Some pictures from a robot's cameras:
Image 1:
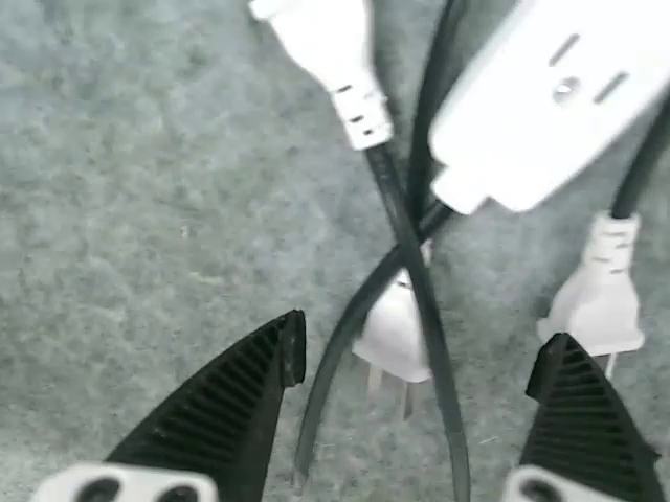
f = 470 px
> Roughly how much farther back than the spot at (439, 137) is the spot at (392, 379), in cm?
4.8 cm.
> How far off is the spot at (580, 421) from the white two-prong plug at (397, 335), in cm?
6.1 cm.
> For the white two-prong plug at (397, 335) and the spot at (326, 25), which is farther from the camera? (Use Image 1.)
The white two-prong plug at (397, 335).
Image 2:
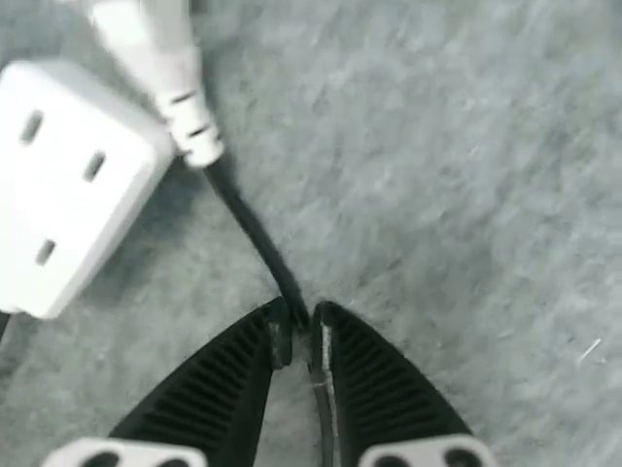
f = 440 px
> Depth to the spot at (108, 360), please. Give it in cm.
13.8 cm.
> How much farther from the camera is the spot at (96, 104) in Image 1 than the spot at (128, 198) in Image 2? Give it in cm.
2.0 cm.
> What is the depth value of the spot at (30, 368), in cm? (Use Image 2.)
13.9 cm.
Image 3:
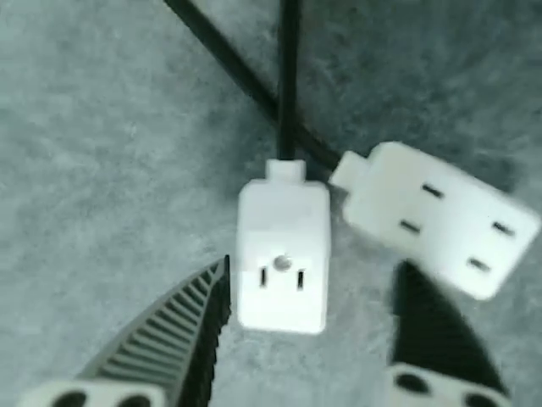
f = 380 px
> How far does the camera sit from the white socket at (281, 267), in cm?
12.5 cm.
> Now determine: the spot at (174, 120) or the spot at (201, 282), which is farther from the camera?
The spot at (174, 120).
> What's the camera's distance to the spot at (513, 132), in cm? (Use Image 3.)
12.1 cm.
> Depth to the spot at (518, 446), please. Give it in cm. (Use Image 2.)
14.8 cm.
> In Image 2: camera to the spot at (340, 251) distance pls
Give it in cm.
12.2 cm.
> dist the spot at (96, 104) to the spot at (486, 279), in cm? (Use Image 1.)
11.6 cm.
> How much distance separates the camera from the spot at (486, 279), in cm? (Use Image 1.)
13.6 cm.
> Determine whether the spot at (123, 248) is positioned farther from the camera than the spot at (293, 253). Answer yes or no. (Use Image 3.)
Yes.
